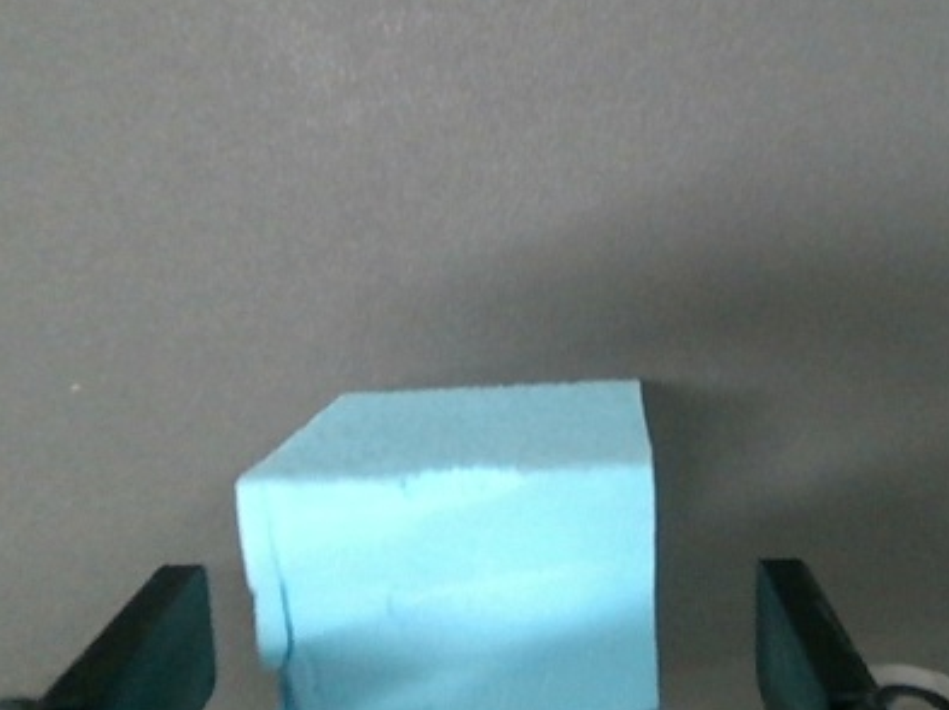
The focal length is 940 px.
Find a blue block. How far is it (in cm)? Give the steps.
Position in the image: (462, 612)
Opposite edges: (257, 626), (655, 608)
Size in pixels = √((655 - 257)² + (626 - 608)²) = 398 px
Real size ≈ 5.4 cm
Distance from the camera = focal length · real size / size in pixels = 940 · 5.4 / 398 = 12.8 cm
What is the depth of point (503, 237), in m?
0.177
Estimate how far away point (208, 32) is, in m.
0.176
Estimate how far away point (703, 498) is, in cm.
17.9
